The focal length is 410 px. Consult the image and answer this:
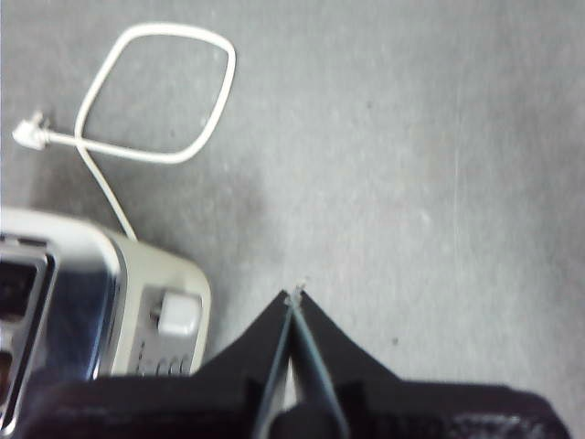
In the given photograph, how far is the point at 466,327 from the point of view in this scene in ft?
1.26

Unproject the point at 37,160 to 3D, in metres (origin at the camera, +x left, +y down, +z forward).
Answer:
(0.320, -0.070, 0.505)

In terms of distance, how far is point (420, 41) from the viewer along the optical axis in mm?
466

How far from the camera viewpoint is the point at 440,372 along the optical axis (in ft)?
1.25

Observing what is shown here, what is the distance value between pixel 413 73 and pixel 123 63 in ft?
1.16

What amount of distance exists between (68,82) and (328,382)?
1.888ft

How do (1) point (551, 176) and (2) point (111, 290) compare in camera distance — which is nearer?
(2) point (111, 290)

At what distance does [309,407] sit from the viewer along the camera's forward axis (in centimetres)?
8.9

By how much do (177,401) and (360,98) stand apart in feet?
1.46

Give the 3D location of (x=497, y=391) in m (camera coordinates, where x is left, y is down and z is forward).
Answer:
(-0.028, 0.025, 0.059)

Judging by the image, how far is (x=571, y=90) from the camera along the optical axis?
42.6 cm

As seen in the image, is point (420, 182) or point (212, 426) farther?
point (420, 182)

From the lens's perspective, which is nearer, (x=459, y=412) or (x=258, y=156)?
(x=459, y=412)

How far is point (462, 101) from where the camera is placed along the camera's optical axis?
441 mm

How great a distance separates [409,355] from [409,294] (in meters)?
0.06

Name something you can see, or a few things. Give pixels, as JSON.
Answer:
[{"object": "white power cord", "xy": [156, 91]}]

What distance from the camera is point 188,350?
357 millimetres

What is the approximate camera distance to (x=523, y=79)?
43.6 centimetres
